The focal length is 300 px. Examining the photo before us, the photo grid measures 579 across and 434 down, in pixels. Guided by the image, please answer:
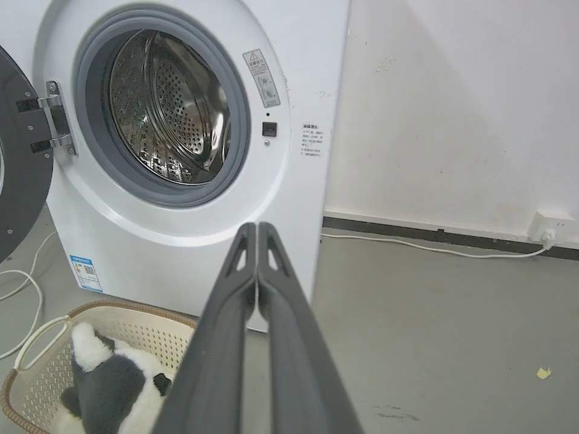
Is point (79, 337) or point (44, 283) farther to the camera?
point (44, 283)

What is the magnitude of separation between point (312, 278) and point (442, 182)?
2.086ft

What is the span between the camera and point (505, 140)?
89.1 centimetres

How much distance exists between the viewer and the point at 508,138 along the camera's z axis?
0.89 meters

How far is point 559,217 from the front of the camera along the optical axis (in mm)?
948

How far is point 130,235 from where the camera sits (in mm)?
590

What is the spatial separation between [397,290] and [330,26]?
2.325 feet

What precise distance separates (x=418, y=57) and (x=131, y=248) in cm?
87.1

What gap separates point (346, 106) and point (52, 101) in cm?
74.1

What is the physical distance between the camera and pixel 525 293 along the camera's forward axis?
87.7 centimetres

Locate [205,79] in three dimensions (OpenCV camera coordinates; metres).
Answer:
(-0.229, -0.377, 0.780)

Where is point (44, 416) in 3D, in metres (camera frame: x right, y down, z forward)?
(-0.413, 0.343, 0.442)

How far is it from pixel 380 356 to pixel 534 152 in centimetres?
72.0

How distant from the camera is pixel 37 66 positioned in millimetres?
455

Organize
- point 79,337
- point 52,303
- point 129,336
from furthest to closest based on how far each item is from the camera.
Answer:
point 52,303
point 129,336
point 79,337

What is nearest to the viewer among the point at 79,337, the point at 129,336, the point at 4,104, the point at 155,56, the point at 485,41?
the point at 4,104

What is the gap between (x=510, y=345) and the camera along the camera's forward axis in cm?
72.4

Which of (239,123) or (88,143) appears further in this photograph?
(88,143)

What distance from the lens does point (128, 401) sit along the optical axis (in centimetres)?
42.4

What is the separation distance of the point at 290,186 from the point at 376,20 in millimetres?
606

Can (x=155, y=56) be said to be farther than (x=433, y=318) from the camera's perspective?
No

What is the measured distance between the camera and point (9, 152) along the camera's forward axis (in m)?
0.42

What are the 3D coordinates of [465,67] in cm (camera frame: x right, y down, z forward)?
(45.9, -39.1, 81.8)
